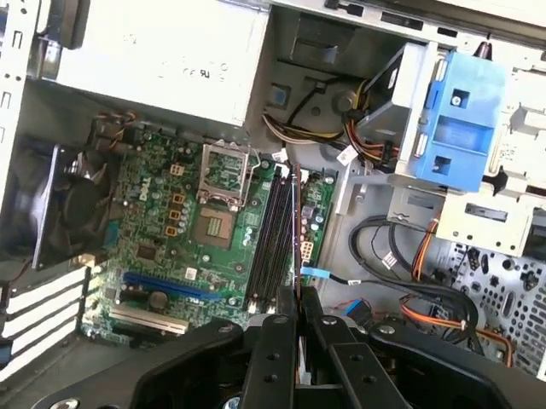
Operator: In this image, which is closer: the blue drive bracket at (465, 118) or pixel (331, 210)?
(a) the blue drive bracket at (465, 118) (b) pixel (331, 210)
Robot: a
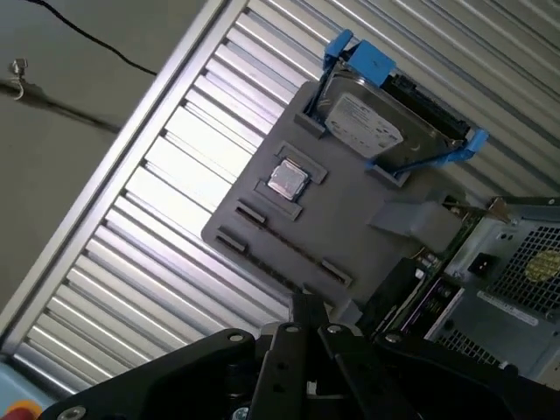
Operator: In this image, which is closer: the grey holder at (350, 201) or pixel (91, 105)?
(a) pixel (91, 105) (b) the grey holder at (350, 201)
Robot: b
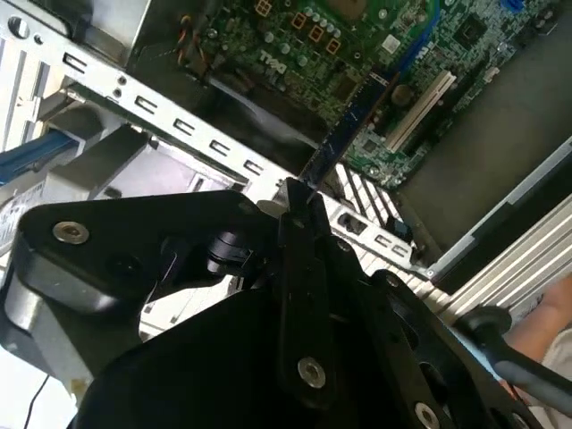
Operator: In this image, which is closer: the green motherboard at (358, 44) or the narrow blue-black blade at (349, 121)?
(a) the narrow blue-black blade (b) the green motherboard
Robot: a
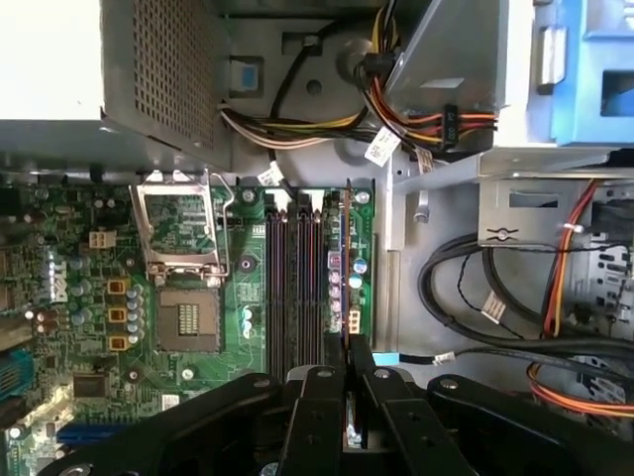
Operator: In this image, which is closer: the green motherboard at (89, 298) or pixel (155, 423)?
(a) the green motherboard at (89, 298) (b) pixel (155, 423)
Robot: b
